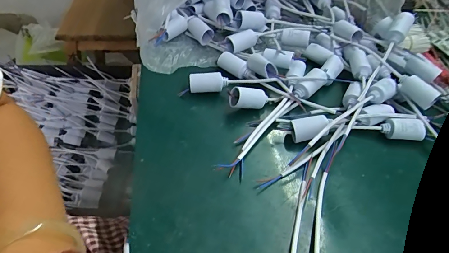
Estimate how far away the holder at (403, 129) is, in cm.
42.4
